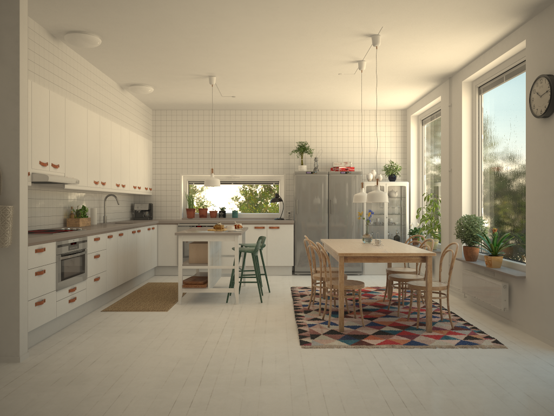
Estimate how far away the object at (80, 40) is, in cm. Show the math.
Opposite edges: (64, 34), (100, 44)
Actual size ≈ 37.4 cm
Size in the image = √((100 - 64)² + (44 - 34)²) = 37 px
Focal length ≈ 480 px
Depth = focal length × actual size / size in the image = 480 × 37.4 / 37 = 485.2 cm
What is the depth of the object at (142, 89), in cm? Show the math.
Opposite edges: (127, 88), (153, 90)
Actual size ≈ 37.6 cm
Size in the image = √((153 - 127)² + (90 - 88)²) = 26 px
Depth = focal length × actual size / size in the image = 480 × 37.6 / 26 = 694.2 cm
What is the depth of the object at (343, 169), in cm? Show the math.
Opposite edges: (330, 169), (354, 169)
Actual size ≈ 42.2 cm
Size in the image = 354 - 330 = 24 px
Depth = focal length × actual size / size in the image = 480 × 42.2 / 24 = 844.0 cm
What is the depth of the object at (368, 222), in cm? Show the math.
Opposite edges: (368, 210), (368, 243)
Actual size ≈ 38.1 cm
Size in the image = 243 - 210 = 33 px
Depth = focal length × actual size / size in the image = 480 × 38.1 / 33 = 554.2 cm
